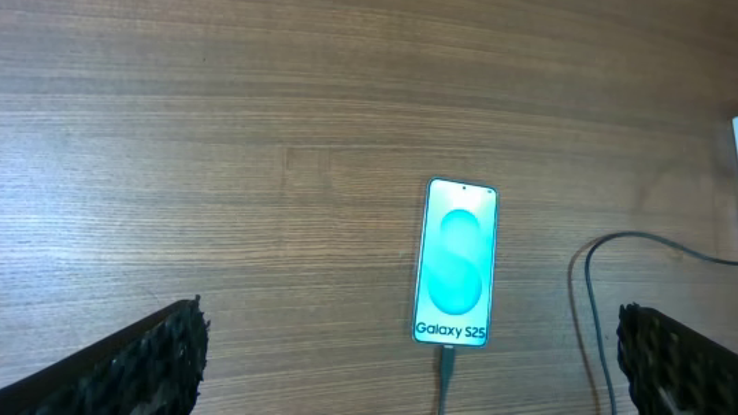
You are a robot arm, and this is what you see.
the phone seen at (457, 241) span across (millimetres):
70
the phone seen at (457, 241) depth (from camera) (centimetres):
41
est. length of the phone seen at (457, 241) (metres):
0.14
